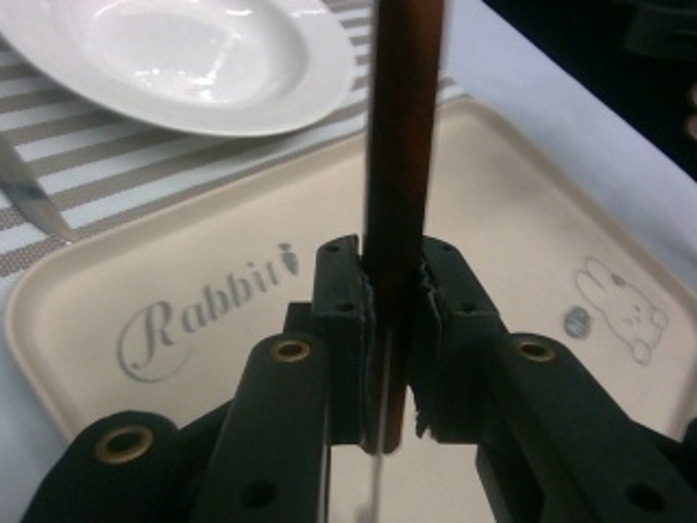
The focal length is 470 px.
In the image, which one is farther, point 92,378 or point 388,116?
point 92,378

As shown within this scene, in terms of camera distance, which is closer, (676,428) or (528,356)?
(528,356)

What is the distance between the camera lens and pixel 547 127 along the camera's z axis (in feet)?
1.50

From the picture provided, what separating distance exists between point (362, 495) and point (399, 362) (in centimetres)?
12.6

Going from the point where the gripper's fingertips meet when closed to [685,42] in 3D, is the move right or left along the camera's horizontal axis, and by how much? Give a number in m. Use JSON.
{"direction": "right", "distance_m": 0.175}

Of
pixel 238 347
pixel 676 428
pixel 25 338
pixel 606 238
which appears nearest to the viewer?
pixel 25 338

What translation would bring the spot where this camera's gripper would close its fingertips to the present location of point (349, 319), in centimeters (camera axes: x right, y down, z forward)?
(-0.7, 0.2, -3.7)

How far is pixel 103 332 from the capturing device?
0.19 m

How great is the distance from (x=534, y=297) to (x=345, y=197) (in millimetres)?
139

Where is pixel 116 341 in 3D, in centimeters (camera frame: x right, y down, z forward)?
(-9.5, 3.3, 19.2)

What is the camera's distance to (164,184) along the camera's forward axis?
0.25 metres

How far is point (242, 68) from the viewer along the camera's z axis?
316 millimetres

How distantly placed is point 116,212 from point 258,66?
15.4 centimetres

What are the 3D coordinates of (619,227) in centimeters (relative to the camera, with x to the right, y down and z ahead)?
(21.6, -2.7, 37.9)

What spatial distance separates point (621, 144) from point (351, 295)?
1.718ft

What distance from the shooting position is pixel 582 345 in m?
0.30

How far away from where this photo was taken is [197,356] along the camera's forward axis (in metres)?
0.20

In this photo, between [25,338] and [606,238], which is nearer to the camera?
[25,338]

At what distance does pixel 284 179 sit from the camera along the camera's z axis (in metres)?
0.27

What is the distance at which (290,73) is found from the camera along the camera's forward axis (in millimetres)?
317

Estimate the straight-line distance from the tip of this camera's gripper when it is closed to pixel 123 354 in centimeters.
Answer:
12.9

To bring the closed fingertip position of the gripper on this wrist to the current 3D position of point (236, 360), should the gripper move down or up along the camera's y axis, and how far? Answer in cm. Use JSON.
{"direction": "down", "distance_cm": 3.6}

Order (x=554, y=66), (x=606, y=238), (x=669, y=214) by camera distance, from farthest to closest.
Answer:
(x=554, y=66), (x=669, y=214), (x=606, y=238)

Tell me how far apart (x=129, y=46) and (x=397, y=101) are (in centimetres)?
27.4

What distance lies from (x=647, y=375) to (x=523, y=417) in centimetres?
31.0

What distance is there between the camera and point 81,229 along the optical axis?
0.707 feet

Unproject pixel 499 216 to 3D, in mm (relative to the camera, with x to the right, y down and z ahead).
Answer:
(109, -32, 342)
